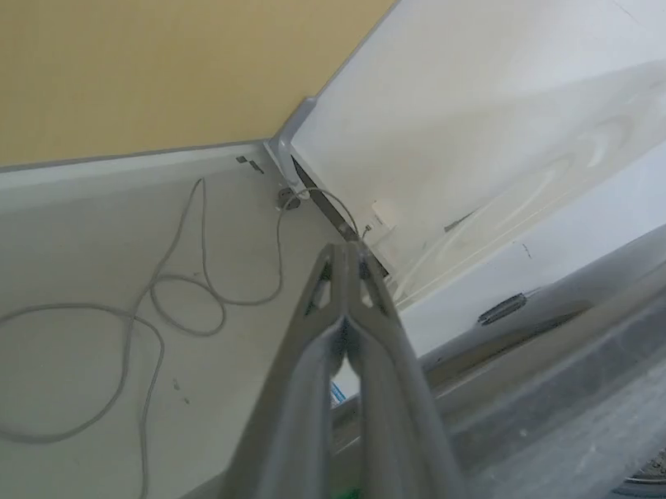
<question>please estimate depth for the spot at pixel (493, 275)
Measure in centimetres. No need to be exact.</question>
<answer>53 cm</answer>
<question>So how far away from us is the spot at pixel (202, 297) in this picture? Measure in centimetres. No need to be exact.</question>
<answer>82 cm</answer>
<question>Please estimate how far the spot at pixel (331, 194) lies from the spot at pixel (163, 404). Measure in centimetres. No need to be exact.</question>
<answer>71 cm</answer>
